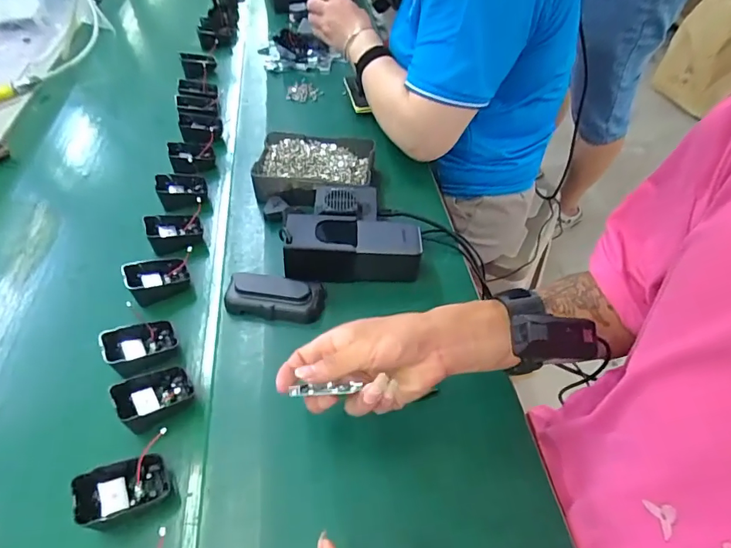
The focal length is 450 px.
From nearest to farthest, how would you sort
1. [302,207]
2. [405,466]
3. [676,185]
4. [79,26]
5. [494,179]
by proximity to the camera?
[676,185], [405,466], [302,207], [494,179], [79,26]

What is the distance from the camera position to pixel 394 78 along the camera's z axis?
0.66 metres

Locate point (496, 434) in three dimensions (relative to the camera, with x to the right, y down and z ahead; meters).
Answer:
(0.118, 0.146, 0.410)

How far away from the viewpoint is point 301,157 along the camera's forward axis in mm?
659

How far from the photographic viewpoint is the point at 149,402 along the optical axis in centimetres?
41.9

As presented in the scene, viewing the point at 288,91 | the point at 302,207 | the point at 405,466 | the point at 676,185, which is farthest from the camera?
the point at 288,91

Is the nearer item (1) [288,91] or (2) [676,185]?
(2) [676,185]

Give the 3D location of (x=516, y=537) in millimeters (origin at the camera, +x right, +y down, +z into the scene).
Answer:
(124, 217, 369)

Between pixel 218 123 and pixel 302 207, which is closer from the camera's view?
pixel 302 207

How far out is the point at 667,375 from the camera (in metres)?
0.26

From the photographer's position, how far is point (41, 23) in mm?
1105

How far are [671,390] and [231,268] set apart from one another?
1.463ft

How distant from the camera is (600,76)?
1189mm

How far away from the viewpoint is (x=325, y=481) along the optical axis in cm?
39.9

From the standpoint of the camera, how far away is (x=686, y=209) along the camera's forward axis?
0.34 m

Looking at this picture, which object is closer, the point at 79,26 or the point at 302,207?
the point at 302,207

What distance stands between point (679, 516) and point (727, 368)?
92 mm

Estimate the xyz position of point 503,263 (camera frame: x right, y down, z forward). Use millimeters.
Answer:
(273, -20, 916)

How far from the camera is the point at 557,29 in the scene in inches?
24.09

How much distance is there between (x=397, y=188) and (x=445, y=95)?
134 mm

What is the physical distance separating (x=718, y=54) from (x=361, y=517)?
234.9cm

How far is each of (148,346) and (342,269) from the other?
0.743ft

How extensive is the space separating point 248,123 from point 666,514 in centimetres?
73.9
